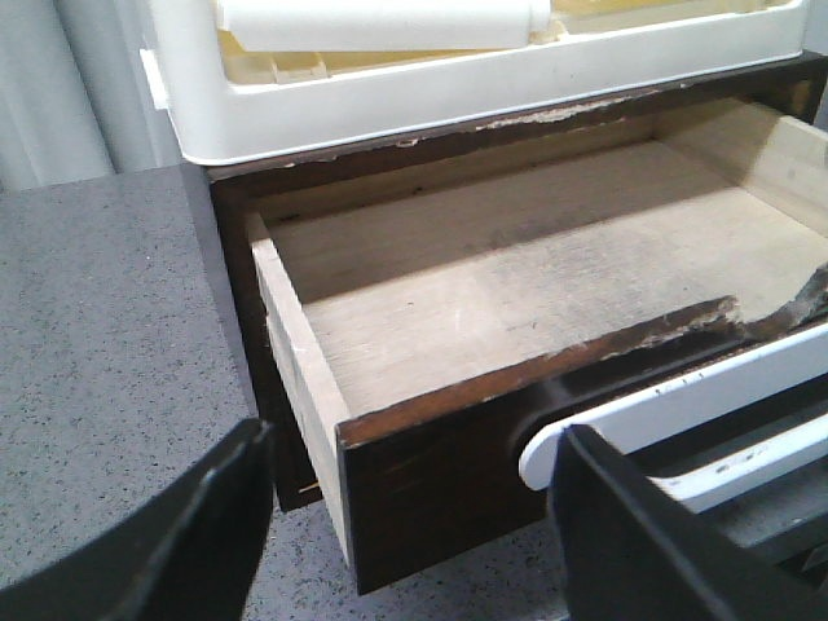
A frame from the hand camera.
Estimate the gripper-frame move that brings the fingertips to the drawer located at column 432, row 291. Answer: Move 1.2 cm to the right, 4.4 cm down and 20.1 cm forward.
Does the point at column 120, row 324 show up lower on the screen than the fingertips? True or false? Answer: False.
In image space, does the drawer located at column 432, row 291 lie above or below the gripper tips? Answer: In the photo, the drawer located at column 432, row 291 is above the gripper tips.
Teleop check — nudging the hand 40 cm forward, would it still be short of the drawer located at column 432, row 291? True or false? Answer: False.
